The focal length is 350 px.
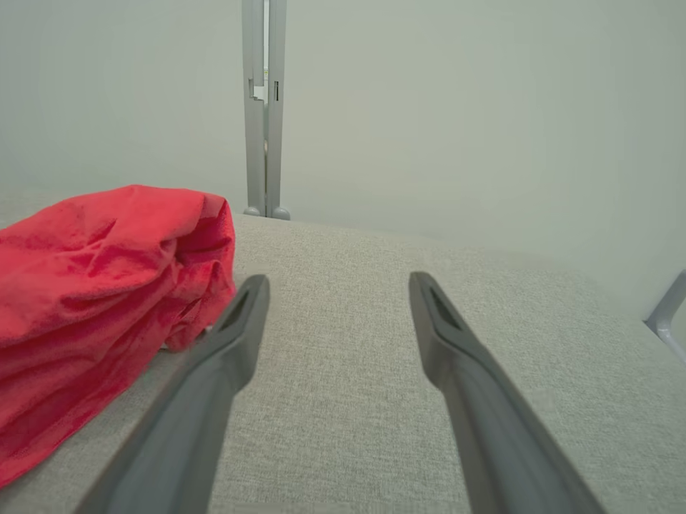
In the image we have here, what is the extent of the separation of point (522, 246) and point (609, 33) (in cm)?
41.4

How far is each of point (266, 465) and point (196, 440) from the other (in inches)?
5.99

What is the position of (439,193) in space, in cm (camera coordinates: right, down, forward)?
(20.2, -13.2, 75.3)

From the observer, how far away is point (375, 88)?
65.9 cm

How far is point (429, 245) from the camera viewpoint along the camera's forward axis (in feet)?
1.47

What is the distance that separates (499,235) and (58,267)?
79.2cm

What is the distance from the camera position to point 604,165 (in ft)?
2.29

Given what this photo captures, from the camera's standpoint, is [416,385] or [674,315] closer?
[416,385]

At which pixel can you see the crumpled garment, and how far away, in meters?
(34, 299), 0.152 meters

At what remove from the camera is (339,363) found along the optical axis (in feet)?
0.83

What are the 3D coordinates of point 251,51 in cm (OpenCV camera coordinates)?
(-16.8, -37.8, 63.5)

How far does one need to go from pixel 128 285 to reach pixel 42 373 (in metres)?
0.07

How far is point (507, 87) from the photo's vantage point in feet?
2.11

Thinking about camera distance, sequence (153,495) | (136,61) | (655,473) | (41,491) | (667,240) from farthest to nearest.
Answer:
1. (667,240)
2. (136,61)
3. (655,473)
4. (41,491)
5. (153,495)

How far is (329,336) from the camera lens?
276mm

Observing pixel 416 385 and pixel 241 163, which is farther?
pixel 241 163

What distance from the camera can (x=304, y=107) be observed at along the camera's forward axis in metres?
0.69

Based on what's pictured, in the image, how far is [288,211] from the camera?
803 mm
